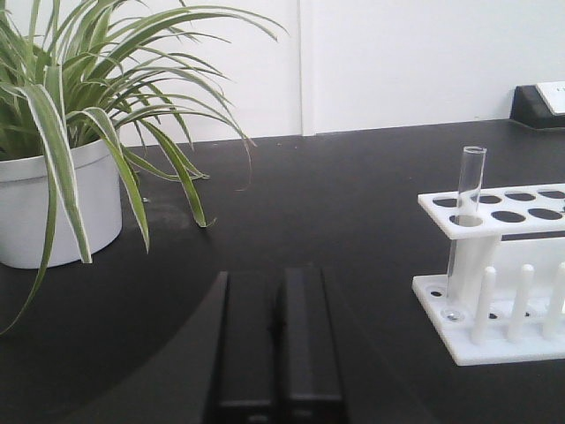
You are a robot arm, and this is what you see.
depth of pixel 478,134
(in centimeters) approximately 83.7 cm
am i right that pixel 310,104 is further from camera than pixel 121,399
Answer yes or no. yes
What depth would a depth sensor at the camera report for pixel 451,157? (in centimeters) approximately 73.0 cm
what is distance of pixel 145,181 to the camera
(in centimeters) approximately 69.2 cm
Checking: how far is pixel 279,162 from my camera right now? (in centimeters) approximately 74.9 cm
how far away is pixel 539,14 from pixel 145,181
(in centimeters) approximately 80.7 cm
